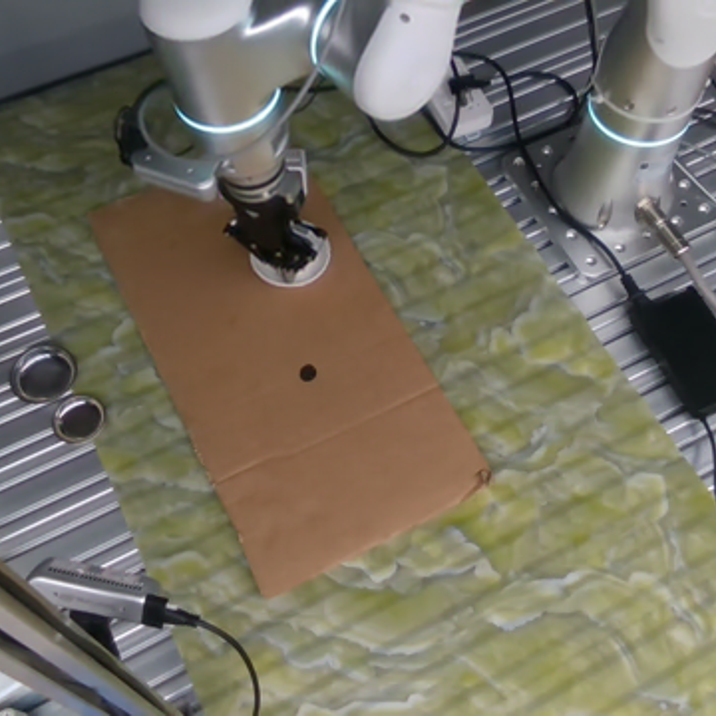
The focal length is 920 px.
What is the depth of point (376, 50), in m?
0.76
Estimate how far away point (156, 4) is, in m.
0.73
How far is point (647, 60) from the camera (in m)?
0.98
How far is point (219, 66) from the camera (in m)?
0.79
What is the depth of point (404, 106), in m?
0.81
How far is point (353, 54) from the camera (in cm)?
77.3
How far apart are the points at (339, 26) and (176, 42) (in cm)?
13.7
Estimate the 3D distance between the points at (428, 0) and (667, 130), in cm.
44.1
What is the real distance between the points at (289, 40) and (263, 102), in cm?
7.2
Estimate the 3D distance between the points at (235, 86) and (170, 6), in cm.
9.8
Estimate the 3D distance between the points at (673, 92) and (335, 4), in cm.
42.6
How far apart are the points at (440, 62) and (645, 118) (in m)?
0.36
